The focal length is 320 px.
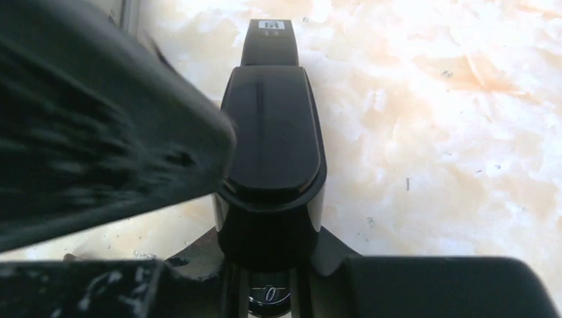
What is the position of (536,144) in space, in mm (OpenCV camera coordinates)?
(153, -9, 186)

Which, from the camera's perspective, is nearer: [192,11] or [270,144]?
[270,144]

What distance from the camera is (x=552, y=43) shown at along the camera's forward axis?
21.4 cm

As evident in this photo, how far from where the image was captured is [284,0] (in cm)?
22.2

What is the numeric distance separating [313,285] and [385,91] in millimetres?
159

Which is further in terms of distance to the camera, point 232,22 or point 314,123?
point 232,22

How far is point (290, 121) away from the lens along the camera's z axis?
80 millimetres

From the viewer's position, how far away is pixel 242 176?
67 mm

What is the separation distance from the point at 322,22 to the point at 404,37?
5.7 centimetres

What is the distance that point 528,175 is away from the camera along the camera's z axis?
17.9 centimetres

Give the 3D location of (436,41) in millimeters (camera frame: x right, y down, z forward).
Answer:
(106, -80, 212)

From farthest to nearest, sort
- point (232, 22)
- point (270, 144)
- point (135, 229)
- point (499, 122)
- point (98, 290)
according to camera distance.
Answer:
point (232, 22), point (499, 122), point (135, 229), point (270, 144), point (98, 290)

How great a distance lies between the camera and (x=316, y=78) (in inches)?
7.84

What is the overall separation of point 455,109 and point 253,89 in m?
0.15

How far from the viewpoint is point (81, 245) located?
6.31 inches

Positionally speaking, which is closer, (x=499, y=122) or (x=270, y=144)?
(x=270, y=144)

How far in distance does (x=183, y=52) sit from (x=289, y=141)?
0.16 metres

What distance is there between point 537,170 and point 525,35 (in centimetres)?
10.2

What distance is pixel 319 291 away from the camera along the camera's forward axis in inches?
2.28

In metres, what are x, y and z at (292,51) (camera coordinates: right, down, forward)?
(0.005, -0.046, 0.133)

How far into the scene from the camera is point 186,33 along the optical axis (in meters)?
0.21

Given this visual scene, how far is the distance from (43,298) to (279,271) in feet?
0.18

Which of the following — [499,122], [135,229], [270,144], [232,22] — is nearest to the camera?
[270,144]
